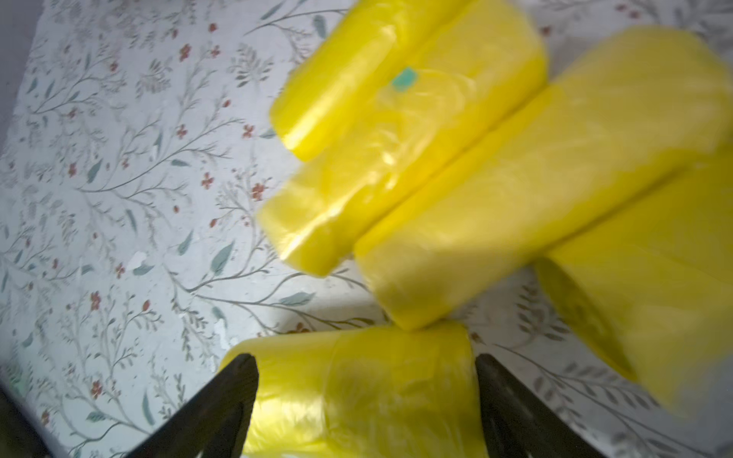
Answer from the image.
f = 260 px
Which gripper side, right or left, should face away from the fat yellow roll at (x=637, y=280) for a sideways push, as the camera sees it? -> left
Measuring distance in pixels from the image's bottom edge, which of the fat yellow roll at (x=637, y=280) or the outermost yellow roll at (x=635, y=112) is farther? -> the outermost yellow roll
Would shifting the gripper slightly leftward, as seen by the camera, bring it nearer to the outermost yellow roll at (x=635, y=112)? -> no
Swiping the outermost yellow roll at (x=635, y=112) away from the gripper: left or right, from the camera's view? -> right
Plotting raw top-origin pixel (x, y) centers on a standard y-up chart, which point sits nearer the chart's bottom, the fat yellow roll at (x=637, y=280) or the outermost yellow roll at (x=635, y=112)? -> the outermost yellow roll
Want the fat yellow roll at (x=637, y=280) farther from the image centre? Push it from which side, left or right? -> left
